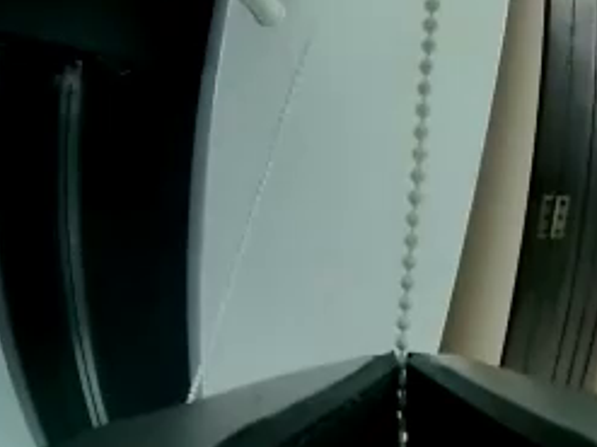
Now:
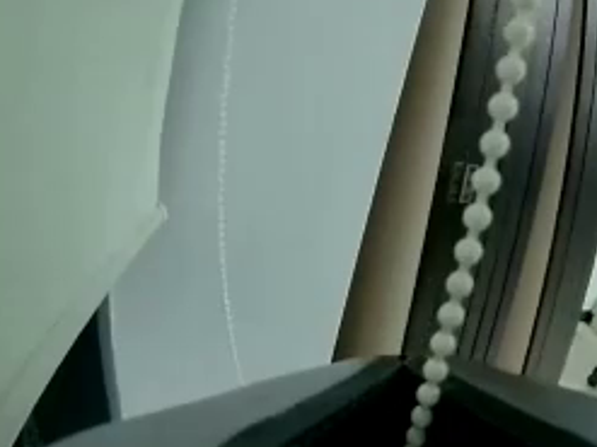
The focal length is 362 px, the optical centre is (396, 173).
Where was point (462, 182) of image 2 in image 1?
[549, 214]
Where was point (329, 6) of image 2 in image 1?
[411, 53]
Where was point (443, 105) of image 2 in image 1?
[528, 140]
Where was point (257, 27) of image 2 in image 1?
[343, 80]
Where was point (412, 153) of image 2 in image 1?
[500, 191]
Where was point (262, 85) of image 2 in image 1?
[352, 137]
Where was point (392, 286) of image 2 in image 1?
[486, 327]
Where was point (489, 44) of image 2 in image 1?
[568, 73]
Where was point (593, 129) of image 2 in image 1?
out of view
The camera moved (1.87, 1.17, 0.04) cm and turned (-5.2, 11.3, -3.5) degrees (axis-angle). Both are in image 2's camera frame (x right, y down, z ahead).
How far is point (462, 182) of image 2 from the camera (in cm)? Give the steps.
In image 1: (549, 214)
Lens distortion: too large to triangulate
Estimated depth ≈ 45.3 cm
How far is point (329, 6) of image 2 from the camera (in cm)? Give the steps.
In image 1: (411, 53)
Lens distortion: too large to triangulate
Estimated depth ≈ 29.7 cm
